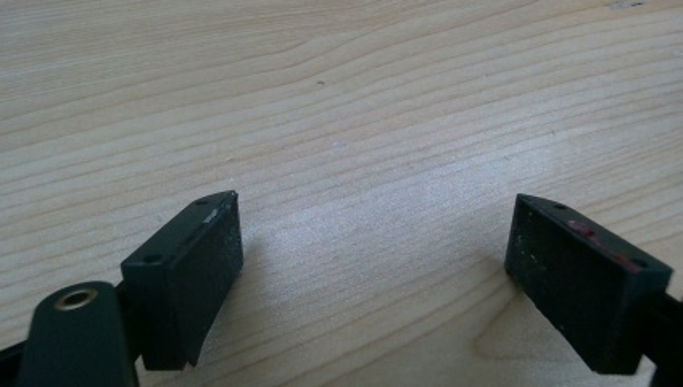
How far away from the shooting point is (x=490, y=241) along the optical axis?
0.350 ft

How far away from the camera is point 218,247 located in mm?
76

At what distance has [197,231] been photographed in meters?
0.070

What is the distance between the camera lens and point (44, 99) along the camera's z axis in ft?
0.431

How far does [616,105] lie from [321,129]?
4.47 inches

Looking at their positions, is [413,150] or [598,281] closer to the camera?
[598,281]

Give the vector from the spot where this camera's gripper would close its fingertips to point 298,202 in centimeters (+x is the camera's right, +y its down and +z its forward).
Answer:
(-2.3, -0.5, -0.1)

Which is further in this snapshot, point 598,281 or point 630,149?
point 630,149

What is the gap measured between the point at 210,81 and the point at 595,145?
14.5 centimetres

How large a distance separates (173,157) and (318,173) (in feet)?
0.166

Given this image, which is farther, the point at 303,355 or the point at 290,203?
the point at 290,203

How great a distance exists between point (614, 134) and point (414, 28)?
8.9cm

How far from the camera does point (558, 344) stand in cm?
9.3

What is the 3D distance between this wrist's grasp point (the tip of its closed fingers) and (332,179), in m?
0.018

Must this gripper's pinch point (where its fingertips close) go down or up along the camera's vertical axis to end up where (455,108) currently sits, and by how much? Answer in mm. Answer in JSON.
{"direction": "up", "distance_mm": 39}

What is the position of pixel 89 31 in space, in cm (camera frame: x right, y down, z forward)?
(-10.9, -7.0, 15.0)

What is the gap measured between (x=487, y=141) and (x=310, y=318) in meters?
0.086

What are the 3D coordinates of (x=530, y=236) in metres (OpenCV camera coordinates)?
(0.044, 0.010, 0.081)

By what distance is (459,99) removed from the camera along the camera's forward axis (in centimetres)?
13.4

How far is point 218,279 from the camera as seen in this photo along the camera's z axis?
76mm

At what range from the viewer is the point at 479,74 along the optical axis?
14.0 centimetres

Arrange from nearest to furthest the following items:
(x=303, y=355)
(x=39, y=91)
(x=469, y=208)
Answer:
(x=303, y=355)
(x=469, y=208)
(x=39, y=91)

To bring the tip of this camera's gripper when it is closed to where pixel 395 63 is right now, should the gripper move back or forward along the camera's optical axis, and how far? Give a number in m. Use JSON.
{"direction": "forward", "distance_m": 0.029}

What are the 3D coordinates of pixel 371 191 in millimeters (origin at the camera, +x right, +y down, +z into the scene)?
(10, -1, 115)

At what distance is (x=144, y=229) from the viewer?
4.22 inches

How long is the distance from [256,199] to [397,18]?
10.5 cm

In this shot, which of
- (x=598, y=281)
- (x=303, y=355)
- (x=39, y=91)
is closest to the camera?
(x=598, y=281)
